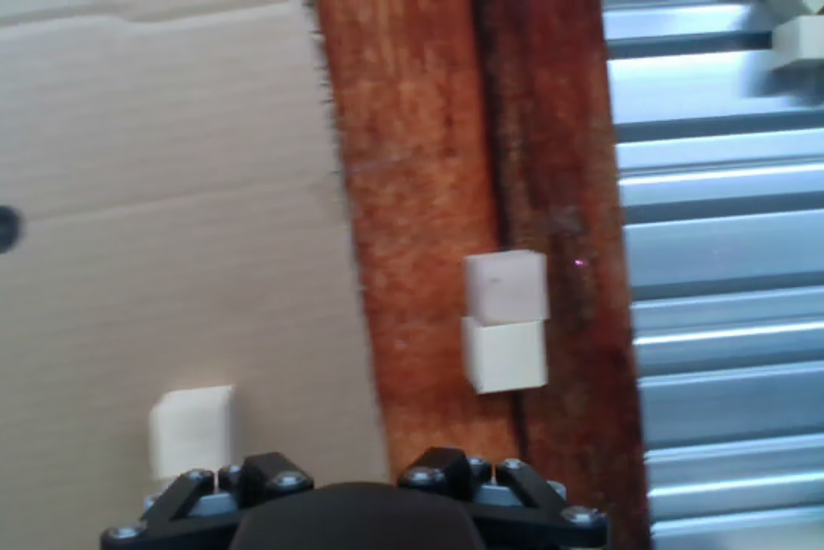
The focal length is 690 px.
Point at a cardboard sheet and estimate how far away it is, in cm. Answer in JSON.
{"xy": [121, 116], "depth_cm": 31.5}
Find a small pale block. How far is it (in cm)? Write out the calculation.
Location: (504, 349)
Edge pixels: (465, 355), (544, 351)
Size in pixels = √((544 − 465)² + (355 − 351)²) = 79 px
Physical size ≈ 3.7 cm
Distance = focal length × physical size ÷ size in pixels = 690 × 3.7 ÷ 79 = 32.3 cm
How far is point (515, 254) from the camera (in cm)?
32.5
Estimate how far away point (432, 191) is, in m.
0.334
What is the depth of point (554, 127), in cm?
33.4
